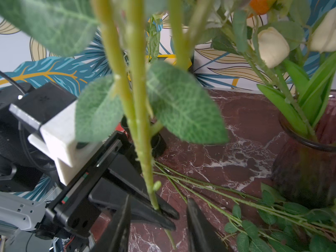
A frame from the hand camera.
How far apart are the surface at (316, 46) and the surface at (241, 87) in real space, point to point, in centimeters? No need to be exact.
45 centimeters.
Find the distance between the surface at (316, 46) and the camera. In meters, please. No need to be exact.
0.18 meters.
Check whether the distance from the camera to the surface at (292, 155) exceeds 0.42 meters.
Nope.
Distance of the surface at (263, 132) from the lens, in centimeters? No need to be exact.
45 centimeters.
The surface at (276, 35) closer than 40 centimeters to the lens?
Yep.
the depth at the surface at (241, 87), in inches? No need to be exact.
24 inches.
